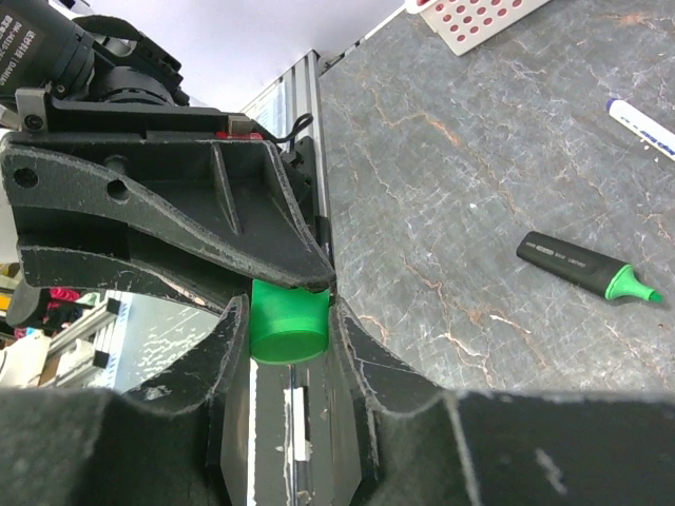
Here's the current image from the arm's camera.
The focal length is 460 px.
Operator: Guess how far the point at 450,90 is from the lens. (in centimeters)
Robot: 51.2 centimeters
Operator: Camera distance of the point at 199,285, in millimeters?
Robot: 161 millimeters
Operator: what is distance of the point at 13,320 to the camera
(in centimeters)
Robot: 216.9 centimeters
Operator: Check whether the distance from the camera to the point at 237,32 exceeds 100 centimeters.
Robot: No
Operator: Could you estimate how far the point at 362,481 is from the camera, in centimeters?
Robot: 6.8 centimeters
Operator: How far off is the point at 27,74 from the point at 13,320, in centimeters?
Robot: 251.6 centimeters
